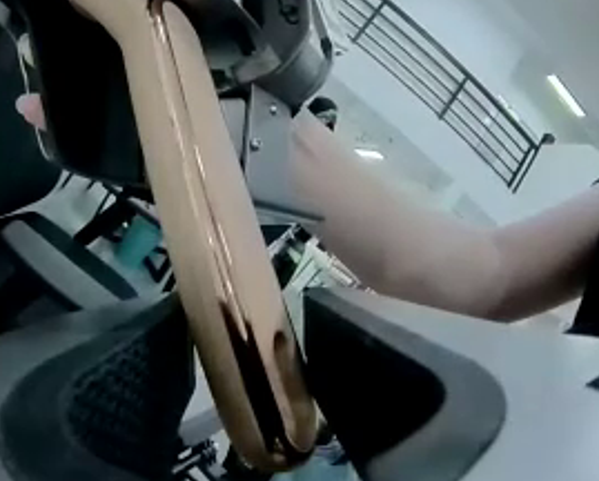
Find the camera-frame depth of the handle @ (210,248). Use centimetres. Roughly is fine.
It's roughly 12 cm from the lens.
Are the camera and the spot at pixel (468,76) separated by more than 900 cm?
No.
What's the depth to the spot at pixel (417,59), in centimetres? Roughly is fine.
I'd estimate 380 cm.
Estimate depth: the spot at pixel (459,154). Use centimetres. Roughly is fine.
Roughly 433 cm from the viewpoint.
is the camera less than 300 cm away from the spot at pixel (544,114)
No.
